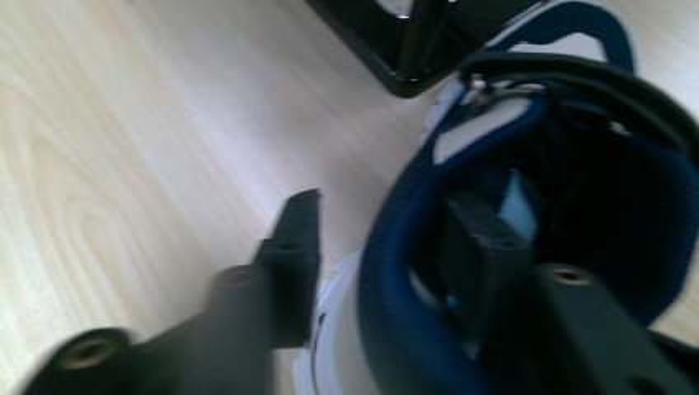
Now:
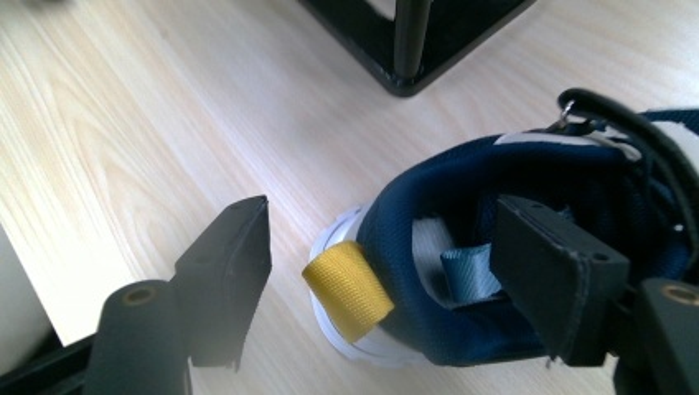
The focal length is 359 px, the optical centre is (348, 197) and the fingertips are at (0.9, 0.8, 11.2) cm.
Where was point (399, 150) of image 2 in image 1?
[398, 153]
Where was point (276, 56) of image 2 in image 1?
[263, 40]
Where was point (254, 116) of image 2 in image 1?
[233, 100]
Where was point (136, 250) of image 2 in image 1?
[61, 250]
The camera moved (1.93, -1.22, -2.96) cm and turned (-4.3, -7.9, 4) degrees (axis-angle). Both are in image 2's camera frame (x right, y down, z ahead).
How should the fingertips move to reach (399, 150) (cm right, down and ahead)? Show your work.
In image 1: (398, 153)
Lens distortion: small
With the camera's turn undone = (398, 153) rotated by (4.3, 7.9, -4) degrees = (446, 118)
Shift in x = 446 - 399 = 47 px
Pixels from centre = 446 - 348 = 98 px
Depth = (focal length * move right - pixels from centre * move ahead) / shift = (359 * 1.93 - 98 * (-2.96)) / 47 = (692.87 - (-290.08)) / 47 = 982.95 / 47 = 20.9 cm
Right of the camera = (x - centre x) * depth / focal length = (399 - 348) * 20.9 / 359 = 3.0 cm
Down from the camera = (y - centre y) * depth / focal length = (150 - 197) * 20.9 / 359 = -2.7 cm
From the fingertips = (right, down, depth) - fingertips = (3.0, -2.7, 20.9) - (0.9, 0.8, 11.2) = (2.1, -3.5, 9.7) cm
Would closing now pinch that exact spot? no
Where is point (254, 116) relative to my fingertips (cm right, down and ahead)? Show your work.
In image 1: (233, 100)
Lens distortion: small
With the camera's turn undone = (233, 100) rotated by (4.3, 7.9, -4) degrees = (276, 81)
Shift in y = 81 - 116 = -35 px
Pixels from centre = 81 - 197 = -116 px
Depth = (focal length * move down - pixels from centre * move ahead) / shift = (359 * (-1.22) - (-116) * (-2.96)) / (-35) = (-437.98 - 343.36) / (-35) = -781.34 / (-35) = 22.3 cm
Right of the camera = (x - centre x) * depth / focal length = (254 - 348) * 22.3 / 359 = -5.8 cm
Down from the camera = (y - centre y) * depth / focal length = (116 - 197) * 22.3 / 359 = -5.0 cm
From the fingertips = (right, down, depth) - fingertips = (-5.8, -5.0, 22.3) - (0.9, 0.8, 11.2) = (-6.7, -5.8, 11.1) cm
Would closing now pinch that exact spot? no
